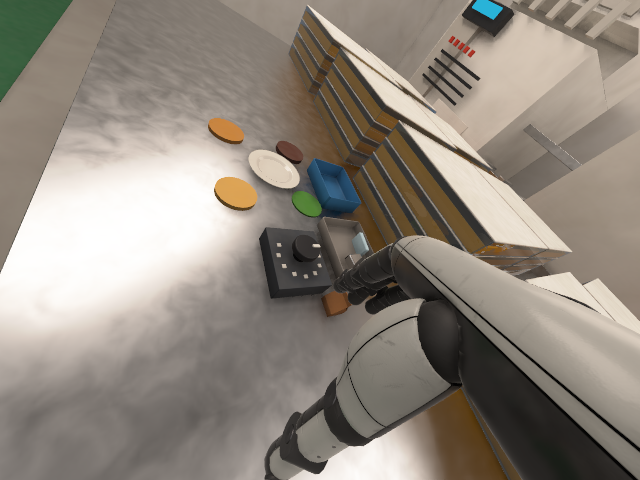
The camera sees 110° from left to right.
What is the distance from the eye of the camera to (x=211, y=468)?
30.8 centimetres

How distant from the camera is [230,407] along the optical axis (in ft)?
1.166

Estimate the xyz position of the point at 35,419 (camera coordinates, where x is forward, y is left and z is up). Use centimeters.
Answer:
(26.0, 32.6, -20.6)

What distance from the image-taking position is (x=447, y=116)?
2253 mm

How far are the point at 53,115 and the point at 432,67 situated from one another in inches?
126.80

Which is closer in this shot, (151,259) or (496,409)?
(496,409)

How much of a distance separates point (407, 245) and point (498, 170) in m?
3.167

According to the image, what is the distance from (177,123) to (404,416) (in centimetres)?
82.5

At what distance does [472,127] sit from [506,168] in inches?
31.31

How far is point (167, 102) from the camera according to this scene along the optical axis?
683 mm

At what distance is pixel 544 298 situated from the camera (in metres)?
0.073

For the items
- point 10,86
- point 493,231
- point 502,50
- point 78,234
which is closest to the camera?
point 78,234

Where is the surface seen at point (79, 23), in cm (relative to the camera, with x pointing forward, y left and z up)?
(191.6, 203.3, 183.0)

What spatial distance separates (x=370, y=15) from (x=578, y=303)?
216.29 inches

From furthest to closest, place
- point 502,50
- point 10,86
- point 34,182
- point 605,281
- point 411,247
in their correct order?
point 502,50 → point 605,281 → point 10,86 → point 34,182 → point 411,247

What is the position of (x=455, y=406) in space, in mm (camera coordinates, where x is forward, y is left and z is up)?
(593, -355, -436)

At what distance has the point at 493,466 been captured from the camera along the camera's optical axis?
21.59 inches

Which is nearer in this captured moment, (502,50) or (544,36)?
(544,36)

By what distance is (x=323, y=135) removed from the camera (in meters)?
1.156

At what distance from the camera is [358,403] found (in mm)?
103

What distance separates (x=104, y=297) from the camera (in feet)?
1.154

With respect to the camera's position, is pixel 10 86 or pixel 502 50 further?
pixel 502 50

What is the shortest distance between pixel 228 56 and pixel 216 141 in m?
0.724
